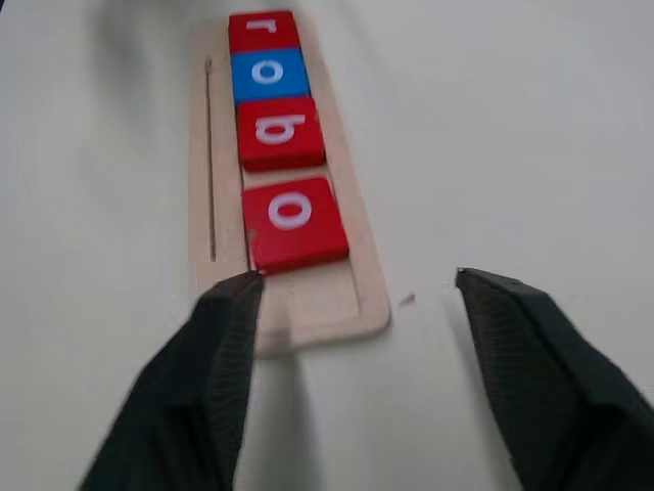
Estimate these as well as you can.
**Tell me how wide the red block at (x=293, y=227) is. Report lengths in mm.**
33 millimeters

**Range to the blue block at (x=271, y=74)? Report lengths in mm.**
175 millimeters

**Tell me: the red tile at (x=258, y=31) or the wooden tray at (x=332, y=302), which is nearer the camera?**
The wooden tray

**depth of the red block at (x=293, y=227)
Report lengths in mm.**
139 millimeters

